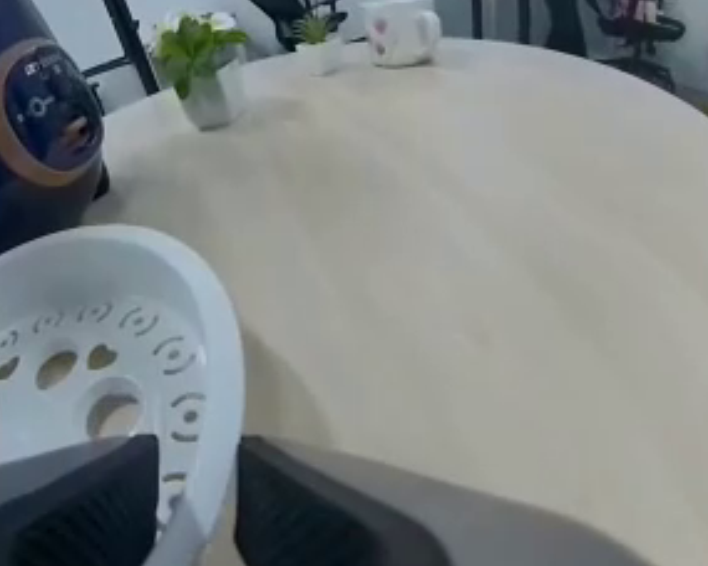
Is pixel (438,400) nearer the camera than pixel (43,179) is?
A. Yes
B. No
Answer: A. Yes
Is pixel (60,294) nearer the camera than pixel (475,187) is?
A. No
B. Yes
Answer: B. Yes
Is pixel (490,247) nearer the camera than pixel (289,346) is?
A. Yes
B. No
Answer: B. No
